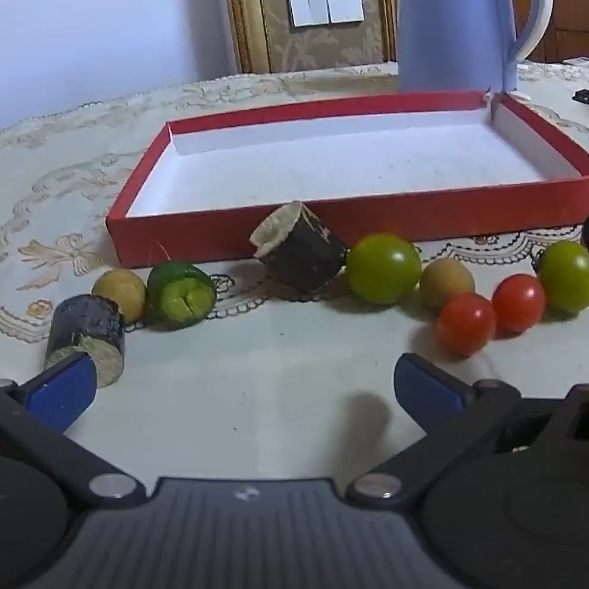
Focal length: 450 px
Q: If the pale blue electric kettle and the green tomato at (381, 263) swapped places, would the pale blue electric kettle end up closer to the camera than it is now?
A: yes
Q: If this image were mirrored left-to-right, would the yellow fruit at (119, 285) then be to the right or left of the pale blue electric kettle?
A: right
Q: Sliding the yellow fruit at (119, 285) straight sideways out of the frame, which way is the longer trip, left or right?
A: right
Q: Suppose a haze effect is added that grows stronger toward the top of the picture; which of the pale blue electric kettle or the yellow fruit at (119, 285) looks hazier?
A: the pale blue electric kettle
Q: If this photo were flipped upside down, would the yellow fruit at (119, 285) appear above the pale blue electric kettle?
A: yes
